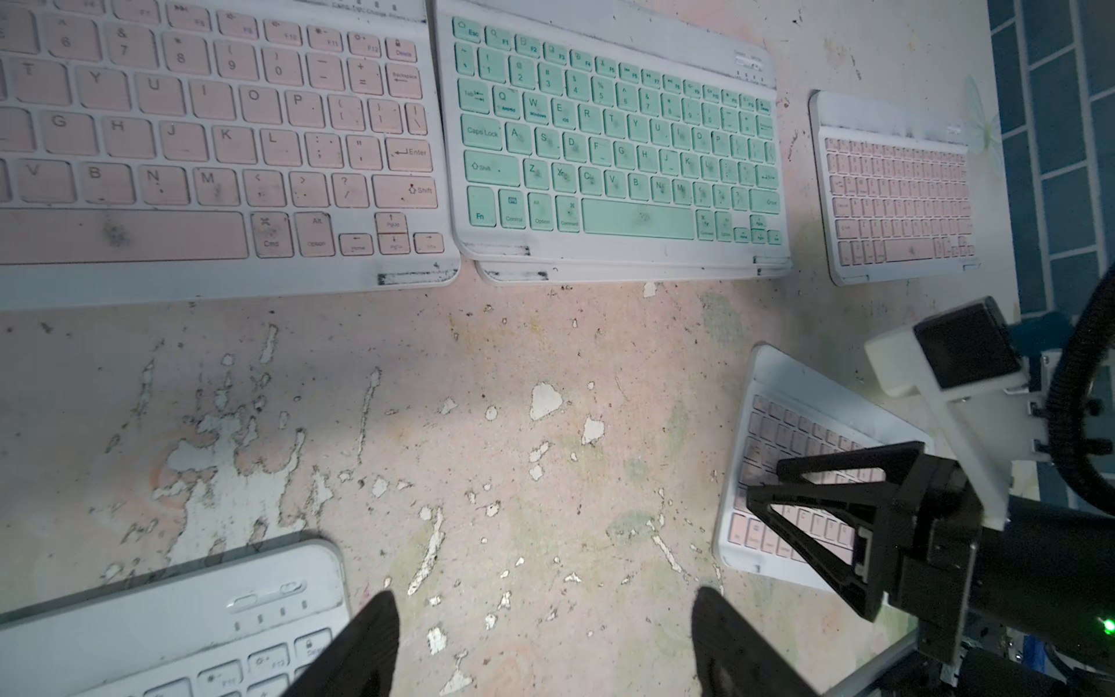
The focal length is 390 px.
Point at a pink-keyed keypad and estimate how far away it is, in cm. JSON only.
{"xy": [896, 190], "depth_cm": 35.7}
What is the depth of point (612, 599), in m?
0.230
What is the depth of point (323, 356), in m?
0.176
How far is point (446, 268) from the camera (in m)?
0.193
